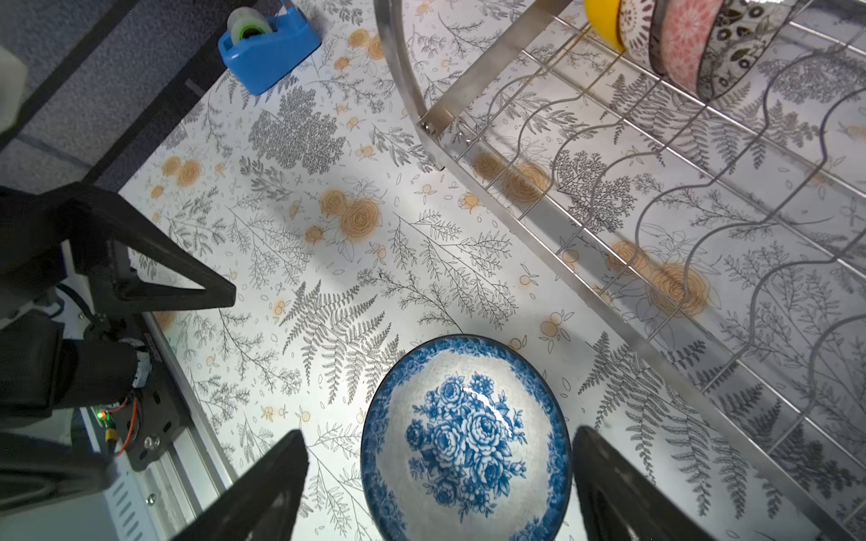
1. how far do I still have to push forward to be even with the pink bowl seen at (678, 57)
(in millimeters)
178 millimeters
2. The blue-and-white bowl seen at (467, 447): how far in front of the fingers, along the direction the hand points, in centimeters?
7.7 centimeters
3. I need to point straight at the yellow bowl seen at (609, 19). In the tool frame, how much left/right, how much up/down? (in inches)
4.9 inches right and 5.7 inches up
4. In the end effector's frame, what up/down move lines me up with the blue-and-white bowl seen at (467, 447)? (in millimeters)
110 millimeters down
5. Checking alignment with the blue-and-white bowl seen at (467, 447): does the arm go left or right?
Right
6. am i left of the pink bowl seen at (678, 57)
Yes
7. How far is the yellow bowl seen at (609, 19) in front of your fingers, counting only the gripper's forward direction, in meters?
0.216 meters
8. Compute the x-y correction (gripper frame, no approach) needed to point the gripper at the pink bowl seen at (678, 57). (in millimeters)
158 millimeters right and 118 millimeters up
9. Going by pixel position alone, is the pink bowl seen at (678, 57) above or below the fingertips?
Above
